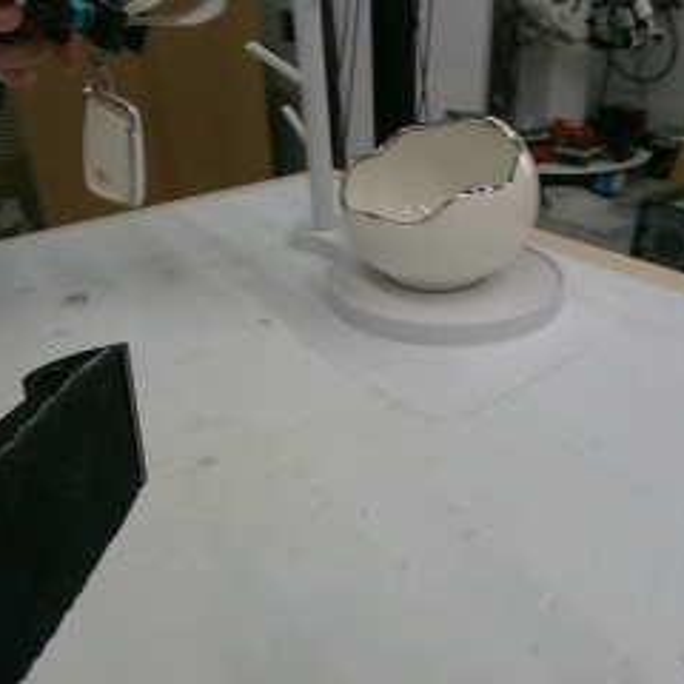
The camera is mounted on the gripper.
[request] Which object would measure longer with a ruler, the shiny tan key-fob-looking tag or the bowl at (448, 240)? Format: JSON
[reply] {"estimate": "bowl"}
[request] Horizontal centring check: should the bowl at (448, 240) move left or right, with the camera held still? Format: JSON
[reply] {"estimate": "left"}
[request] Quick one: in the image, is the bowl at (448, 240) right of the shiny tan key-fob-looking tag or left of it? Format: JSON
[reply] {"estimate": "right"}
